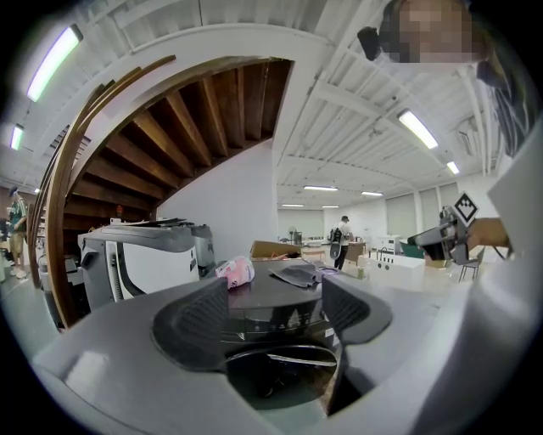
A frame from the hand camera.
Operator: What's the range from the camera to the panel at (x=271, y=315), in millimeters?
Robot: 325mm.
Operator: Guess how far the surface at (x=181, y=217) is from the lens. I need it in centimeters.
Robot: 152.7cm.
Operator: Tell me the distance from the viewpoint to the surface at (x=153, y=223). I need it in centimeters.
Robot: 56.0cm.
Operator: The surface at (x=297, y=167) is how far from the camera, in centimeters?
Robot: 306.1cm.
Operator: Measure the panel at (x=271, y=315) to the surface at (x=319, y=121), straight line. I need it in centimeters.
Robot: 221.0cm.
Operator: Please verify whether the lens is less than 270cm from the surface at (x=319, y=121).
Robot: Yes.
